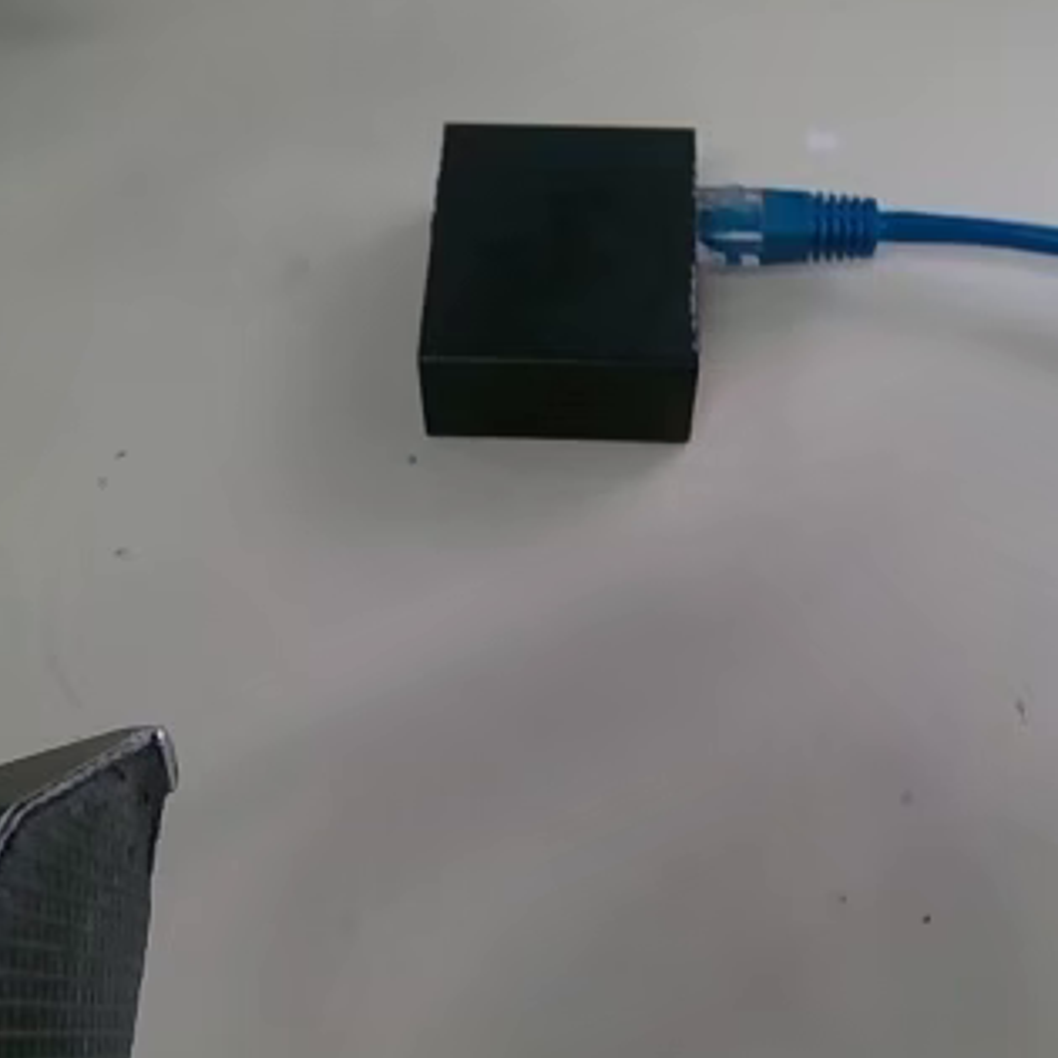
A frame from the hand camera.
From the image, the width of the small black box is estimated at 1.6 inches.
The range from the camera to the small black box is 8.0 inches.
